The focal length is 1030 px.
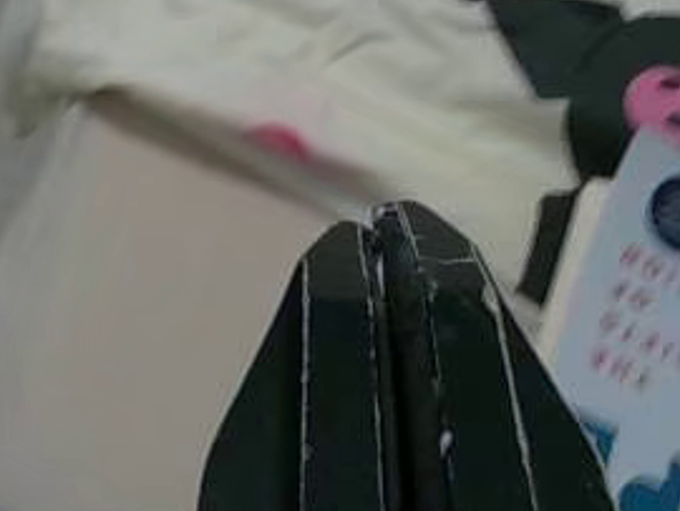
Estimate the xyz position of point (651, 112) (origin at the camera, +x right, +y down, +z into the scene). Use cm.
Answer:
(13.9, -6.4, 45.9)

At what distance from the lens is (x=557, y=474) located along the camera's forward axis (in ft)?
0.238

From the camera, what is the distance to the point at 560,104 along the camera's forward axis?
1.539 ft

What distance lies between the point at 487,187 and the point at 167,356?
0.163 meters

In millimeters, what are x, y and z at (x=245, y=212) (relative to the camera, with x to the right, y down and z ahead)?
(-45, -21, 501)

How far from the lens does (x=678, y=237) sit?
41.7cm

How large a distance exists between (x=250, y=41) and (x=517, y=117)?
5.32 inches

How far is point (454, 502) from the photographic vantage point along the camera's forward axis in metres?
0.070

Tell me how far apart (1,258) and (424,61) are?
23.3 centimetres

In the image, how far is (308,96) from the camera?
19.05 inches

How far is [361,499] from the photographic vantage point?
7.2cm

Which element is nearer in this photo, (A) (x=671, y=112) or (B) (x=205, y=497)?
(B) (x=205, y=497)

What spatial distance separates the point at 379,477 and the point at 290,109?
0.417 metres

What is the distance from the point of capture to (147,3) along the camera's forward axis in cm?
52.0

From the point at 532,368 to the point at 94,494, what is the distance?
400mm

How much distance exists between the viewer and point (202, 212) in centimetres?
50.4

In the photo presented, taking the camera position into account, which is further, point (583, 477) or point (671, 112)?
point (671, 112)

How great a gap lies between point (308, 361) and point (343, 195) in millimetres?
400

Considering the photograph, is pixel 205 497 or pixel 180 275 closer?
pixel 205 497

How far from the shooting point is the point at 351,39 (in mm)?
494

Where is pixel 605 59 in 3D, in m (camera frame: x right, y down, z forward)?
(0.123, -0.090, 0.472)
